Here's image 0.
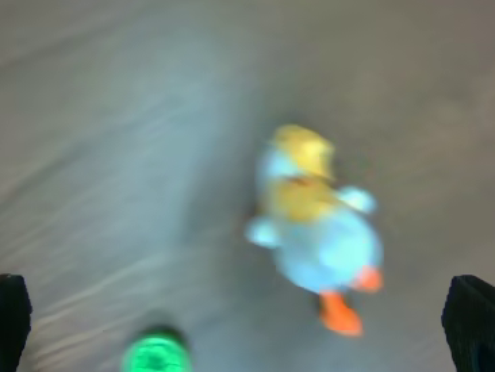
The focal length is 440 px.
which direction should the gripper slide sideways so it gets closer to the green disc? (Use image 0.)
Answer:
left
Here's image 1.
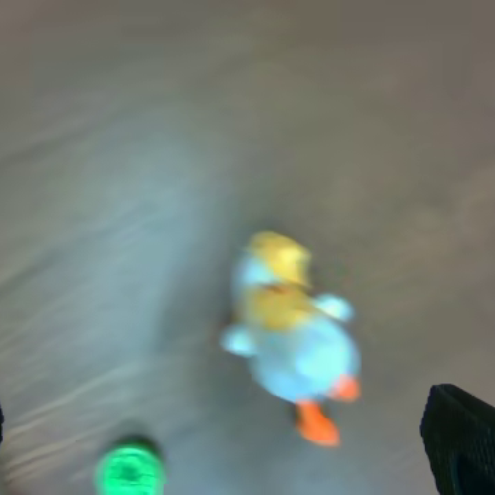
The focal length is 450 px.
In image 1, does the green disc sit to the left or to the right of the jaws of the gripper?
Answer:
left
